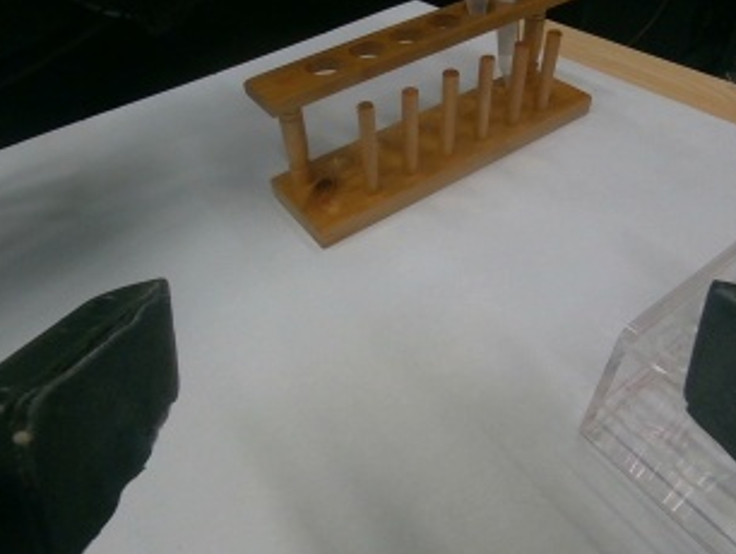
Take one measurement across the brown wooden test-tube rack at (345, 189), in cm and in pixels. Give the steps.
Real size ≈ 19.2 cm
Edge pixels: (289, 161), (553, 64)
Apparent size = √((553 − 289)² + (161 − 64)²) = 281 px
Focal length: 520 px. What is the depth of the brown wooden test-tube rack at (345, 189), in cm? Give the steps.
Distance = focal length × real size ÷ apparent size = 520 × 19.2 ÷ 281 = 35.5 cm
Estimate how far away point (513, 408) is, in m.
0.238
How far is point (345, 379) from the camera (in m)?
0.254
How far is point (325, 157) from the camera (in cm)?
35.6
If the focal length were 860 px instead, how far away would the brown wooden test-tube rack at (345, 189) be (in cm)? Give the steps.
Distance = focal length × real size ÷ apparent size = 860 × 19.2 ÷ 281 = 58.8 cm
